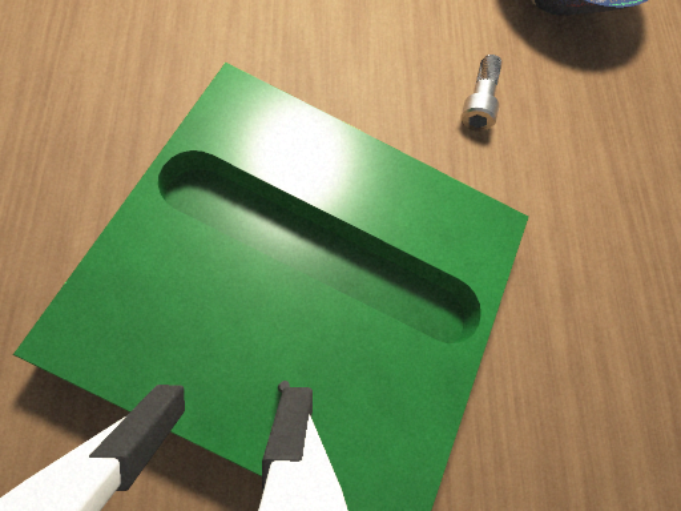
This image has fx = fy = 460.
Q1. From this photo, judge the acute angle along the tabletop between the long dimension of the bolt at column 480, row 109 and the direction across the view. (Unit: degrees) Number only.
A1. 73

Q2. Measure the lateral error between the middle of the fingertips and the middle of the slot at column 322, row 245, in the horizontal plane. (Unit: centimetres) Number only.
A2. 9.3

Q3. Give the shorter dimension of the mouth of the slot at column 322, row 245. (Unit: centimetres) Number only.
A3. 3.9

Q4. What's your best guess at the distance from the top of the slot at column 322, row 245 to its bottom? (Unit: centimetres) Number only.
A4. 2.3

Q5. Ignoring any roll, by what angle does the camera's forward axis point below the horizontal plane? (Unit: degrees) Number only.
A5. 69

